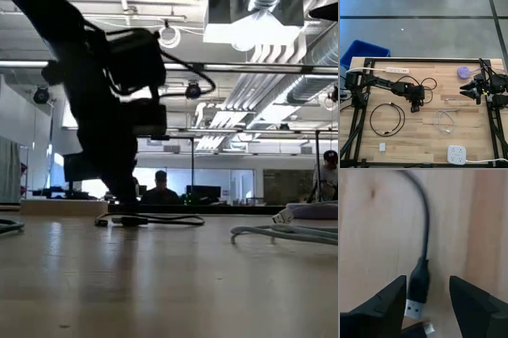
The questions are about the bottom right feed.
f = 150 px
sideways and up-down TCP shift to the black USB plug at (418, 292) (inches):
0.3 to the left, then 0.5 down
